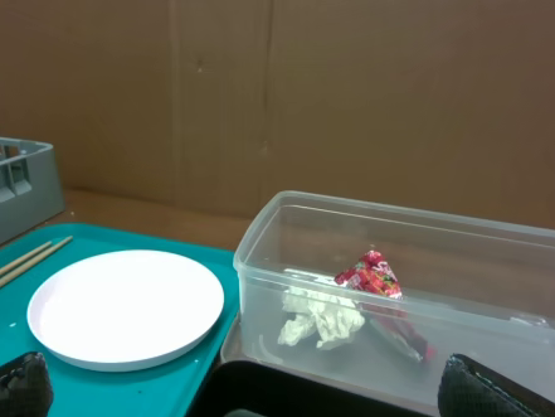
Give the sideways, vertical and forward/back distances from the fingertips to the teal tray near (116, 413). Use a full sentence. Relative to the jaws and in their own frame, the teal tray near (116, 413) is 9.6 cm left, 18.3 cm down and 14.5 cm forward.
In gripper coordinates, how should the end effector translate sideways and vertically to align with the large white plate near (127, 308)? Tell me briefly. You'd move 11.9 cm left and 17.8 cm down.
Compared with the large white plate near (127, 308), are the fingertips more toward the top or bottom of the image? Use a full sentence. The fingertips are nearer the bottom of the image than the large white plate near (127, 308).
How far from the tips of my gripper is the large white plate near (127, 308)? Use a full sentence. From the end effector fingertips to the large white plate near (127, 308) it is 34.4 cm.
